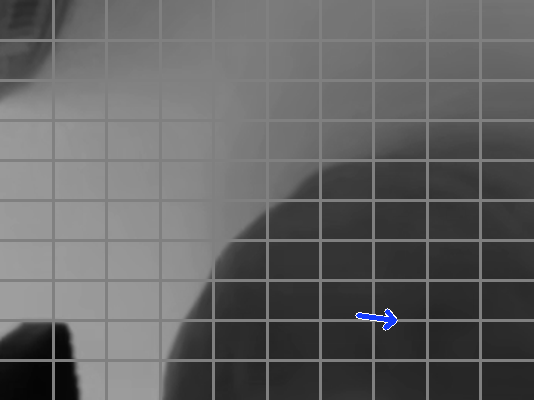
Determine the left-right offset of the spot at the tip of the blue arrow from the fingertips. Maybe 0.002 m to the left.
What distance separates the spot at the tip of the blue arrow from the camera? Roughly 0.122 m.
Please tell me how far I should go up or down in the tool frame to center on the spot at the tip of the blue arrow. 0.004 m up in the tool frame.
